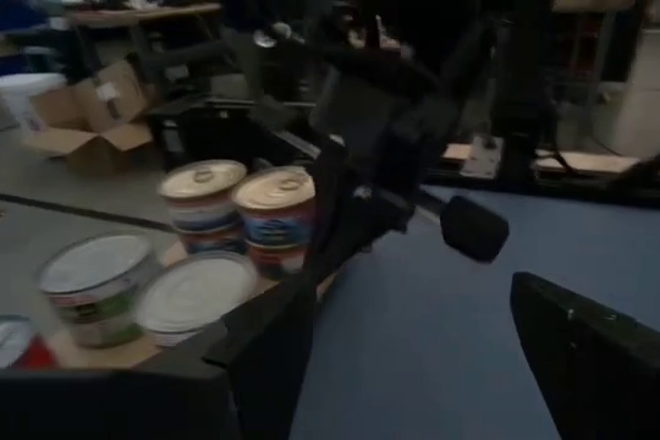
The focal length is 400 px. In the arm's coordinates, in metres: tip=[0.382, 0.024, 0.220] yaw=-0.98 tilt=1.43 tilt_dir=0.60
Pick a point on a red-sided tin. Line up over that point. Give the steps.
Red-sided tin: at (18, 348)
Where the gripper would land: below the picture
Error right in the picture ~ -0.243 m
Error up in the picture ~ 0.092 m
Picture right, in the arm's axes = (cos(yaw), sin(yaw)) = (cos(-0.98), sin(-0.98)) = (0.557, -0.830)
Picture up, in the arm's axes = (-sin(yaw), cos(yaw)) = (0.830, 0.557)
Move = error right * picture right + error up * picture up = -0.243 * (0.557, -0.830) + 0.092 * (0.830, 0.557) = (-0.059, 0.253) m
Target = tip + move = (0.382, 0.024) + (-0.059, 0.253) = (0.323, 0.277) m
Distance to move = sqrt((-0.059)**2 + 0.253**2) = 0.260 m
Lined up before the move (within 0.02 m)? 0.260 >= 0.02, so no
